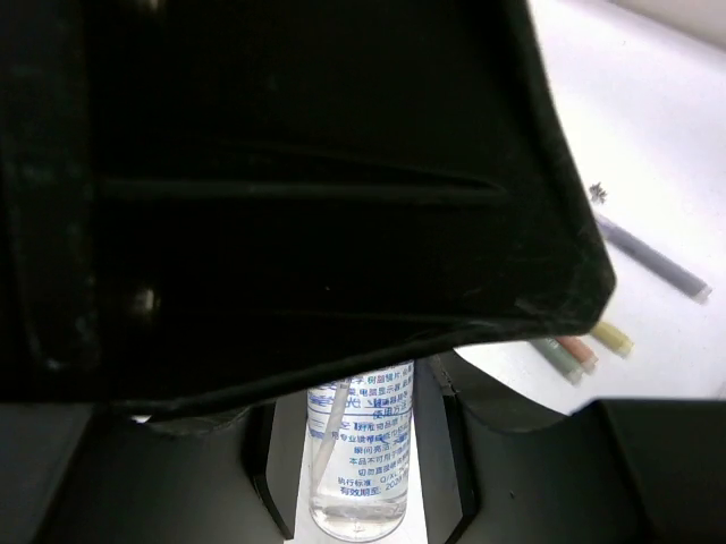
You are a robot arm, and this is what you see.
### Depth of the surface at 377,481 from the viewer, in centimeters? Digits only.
12.7

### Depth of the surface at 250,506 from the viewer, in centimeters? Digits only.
7.3

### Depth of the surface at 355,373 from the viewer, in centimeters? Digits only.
6.2

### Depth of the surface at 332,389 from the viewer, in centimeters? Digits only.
12.7

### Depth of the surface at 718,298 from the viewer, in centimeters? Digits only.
33.2

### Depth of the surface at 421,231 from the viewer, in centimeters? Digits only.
5.8

